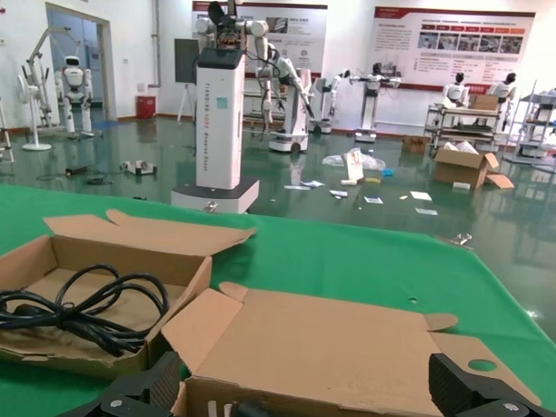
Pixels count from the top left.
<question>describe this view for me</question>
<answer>A gripper faces two open cardboard boxes on a green-covered table, with several robots standing around a large room behind it.</answer>
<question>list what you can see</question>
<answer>Open cardboard boxes, a coiled black cable, a green table cover, several robots, wall posters, a shelf cart and papers on the floor.</answer>
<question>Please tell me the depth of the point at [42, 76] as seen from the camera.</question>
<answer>16.3 feet</answer>
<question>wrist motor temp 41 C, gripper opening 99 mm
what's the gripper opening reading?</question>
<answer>The gripper opening reads 99 mm.</answer>
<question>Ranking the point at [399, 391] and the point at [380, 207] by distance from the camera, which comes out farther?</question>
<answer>the point at [380, 207]</answer>
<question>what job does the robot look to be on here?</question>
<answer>Packing or unpacking cardboard boxes</answer>
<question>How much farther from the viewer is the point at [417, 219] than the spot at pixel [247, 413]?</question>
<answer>9.6 feet</answer>
